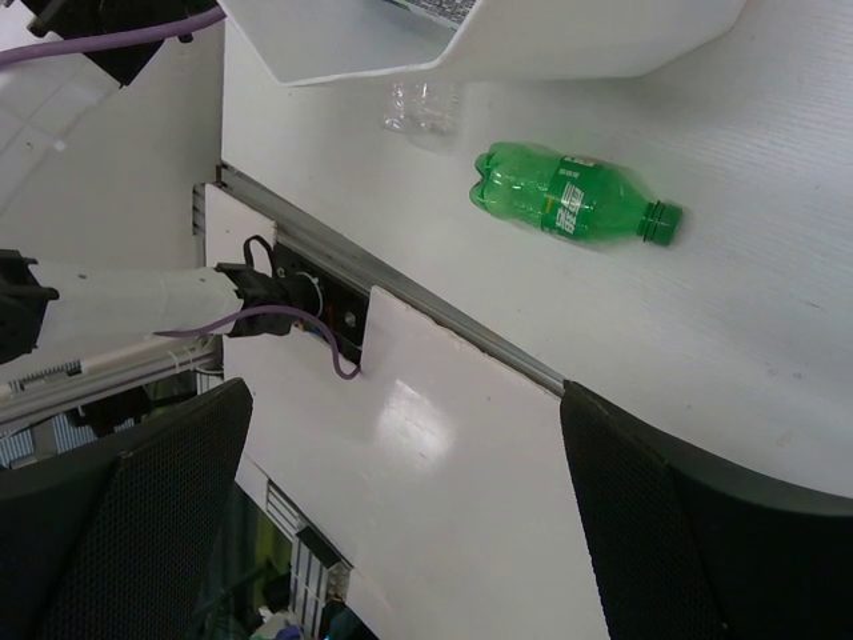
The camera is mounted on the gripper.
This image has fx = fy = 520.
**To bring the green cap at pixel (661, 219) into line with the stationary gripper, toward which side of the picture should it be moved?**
left

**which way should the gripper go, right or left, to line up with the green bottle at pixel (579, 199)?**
right

